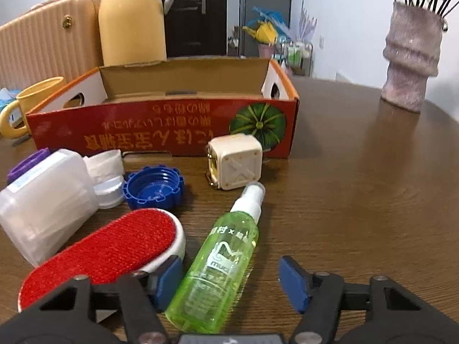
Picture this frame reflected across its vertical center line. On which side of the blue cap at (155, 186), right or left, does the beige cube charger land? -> left
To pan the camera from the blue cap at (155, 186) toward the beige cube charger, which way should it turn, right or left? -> right
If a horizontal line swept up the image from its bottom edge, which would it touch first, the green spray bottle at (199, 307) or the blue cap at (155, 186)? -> the green spray bottle
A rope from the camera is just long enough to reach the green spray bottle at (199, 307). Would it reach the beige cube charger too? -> no
